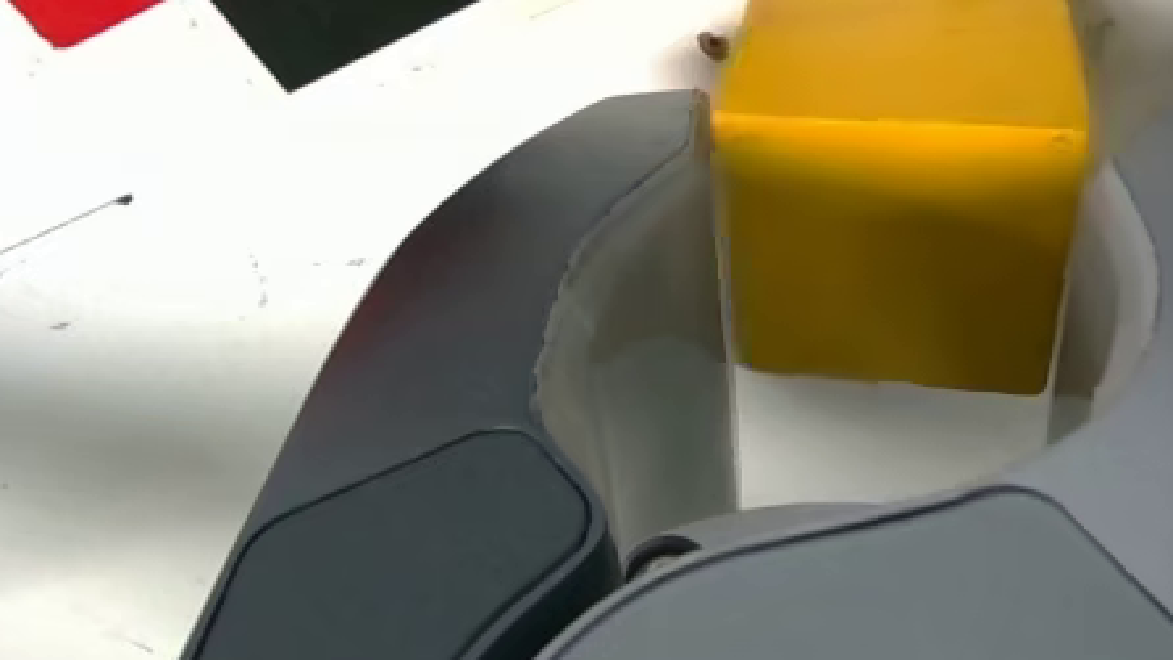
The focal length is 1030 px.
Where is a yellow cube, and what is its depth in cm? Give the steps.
Pixel: (900, 127)
Opposite edges: (719, 178), (1082, 178)
Apparent size = 1082 - 719 = 363 px
Actual size ≈ 3.7 cm
Depth = focal length × actual size / apparent size = 1030 × 3.7 / 363 = 10.5 cm
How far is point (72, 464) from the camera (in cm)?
26.7
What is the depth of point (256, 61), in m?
0.171
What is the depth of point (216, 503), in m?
0.264
